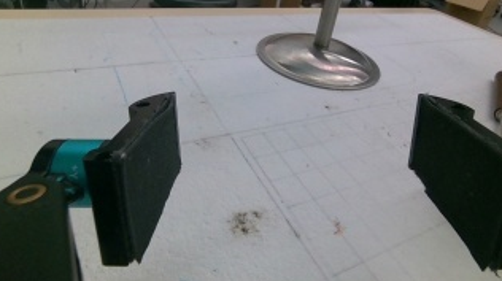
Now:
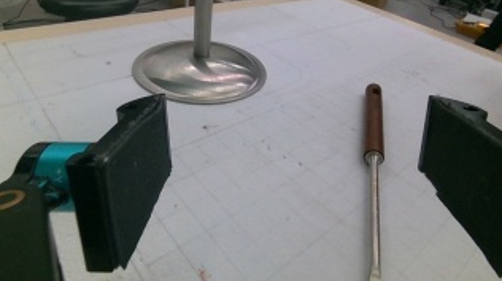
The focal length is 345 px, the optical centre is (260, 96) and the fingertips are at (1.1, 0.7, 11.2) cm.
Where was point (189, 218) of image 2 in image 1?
[321, 178]
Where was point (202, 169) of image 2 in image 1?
[328, 140]
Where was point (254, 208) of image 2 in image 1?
[381, 182]
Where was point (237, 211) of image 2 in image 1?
[365, 181]
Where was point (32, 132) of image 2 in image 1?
[180, 86]
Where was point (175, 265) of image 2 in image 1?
[312, 213]
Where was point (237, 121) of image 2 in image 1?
[356, 107]
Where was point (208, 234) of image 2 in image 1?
[340, 194]
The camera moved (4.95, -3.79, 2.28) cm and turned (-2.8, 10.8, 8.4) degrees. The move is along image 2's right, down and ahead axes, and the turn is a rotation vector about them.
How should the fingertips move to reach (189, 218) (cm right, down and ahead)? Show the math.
Same point in image 1: (321, 178)
Lens distortion: small
Without the rotation = (321, 178) rotated by (2.8, -10.8, -8.4) degrees = (265, 154)
Shift in x = 265 - 189 = 76 px
Pixels from centre = 265 - 260 = 5 px
Depth = (focal length * move right - pixels from centre * move ahead) / shift = (345 * 4.95 - 5 * 2.28) / 76 = (1707.75 - 11.4) / 76 = 1696.35 / 76 = 22.3 cm
Right of the camera = (x - centre x) * depth / focal length = (189 - 260) * 22.3 / 345 = -4.6 cm
Down from the camera = (y - centre y) * depth / focal length = (218 - 96) * 22.3 / 345 = 7.9 cm
Offset = (right, down, depth) - fingertips = (-4.6, 7.9, 22.3) - (1.1, 0.7, 11.2) = (-5.7, 7.2, 11.1) cm
Between the fingers? no
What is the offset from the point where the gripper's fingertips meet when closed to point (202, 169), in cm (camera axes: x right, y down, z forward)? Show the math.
Same point in image 1: (328, 140)
Lens distortion: small
Without the rotation = (328, 140) rotated by (2.8, -10.8, -8.4) degrees = (266, 117)
Shift in x = 266 - 202 = 64 px
Pixels from centre = 266 - 260 = 6 px
Depth = (focal length * move right - pixels from centre * move ahead) / shift = (345 * 4.95 - 6 * 2.28) / 64 = (1707.75 - 13.68) / 64 = 1694.07 / 64 = 26.5 cm
Right of the camera = (x - centre x) * depth / focal length = (202 - 260) * 26.5 / 345 = -4.5 cm
Down from the camera = (y - centre y) * depth / focal length = (169 - 96) * 26.5 / 345 = 5.6 cm
Offset = (right, down, depth) - fingertips = (-4.5, 5.6, 26.5) - (1.1, 0.7, 11.2) = (-5.6, 4.9, 15.3) cm
Between the fingers? no
